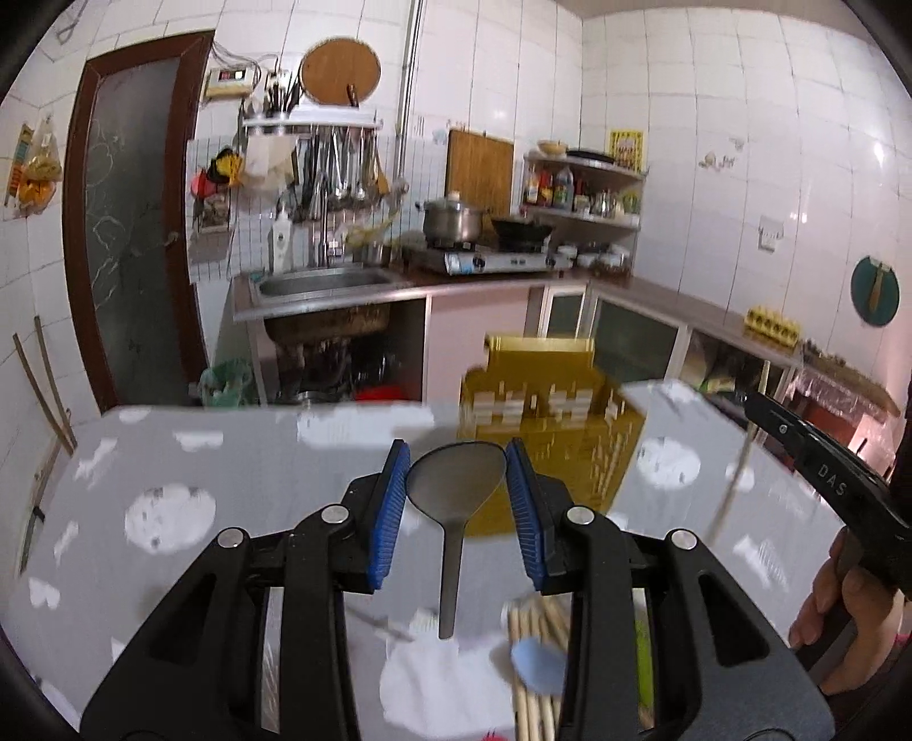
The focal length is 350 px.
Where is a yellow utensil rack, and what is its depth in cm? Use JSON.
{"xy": [546, 411], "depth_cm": 33.4}
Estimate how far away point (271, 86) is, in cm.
91.3
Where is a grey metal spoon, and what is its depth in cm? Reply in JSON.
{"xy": [456, 485], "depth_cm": 11.8}
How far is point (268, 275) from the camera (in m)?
1.197
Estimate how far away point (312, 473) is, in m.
0.346
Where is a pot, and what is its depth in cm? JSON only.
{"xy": [452, 219], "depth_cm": 129.0}
